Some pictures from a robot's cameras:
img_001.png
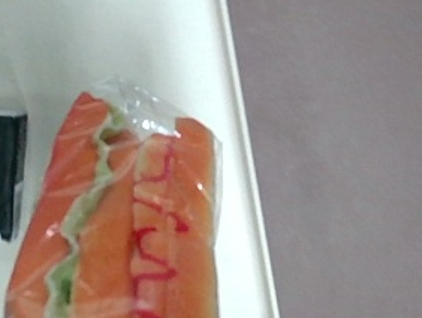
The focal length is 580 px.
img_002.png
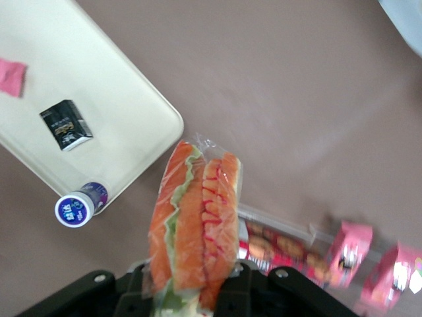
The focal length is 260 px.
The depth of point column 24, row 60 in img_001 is 32.3 cm.
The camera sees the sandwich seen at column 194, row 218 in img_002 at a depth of 11.2 cm.
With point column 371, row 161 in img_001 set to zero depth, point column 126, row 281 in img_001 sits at -23.3 cm.
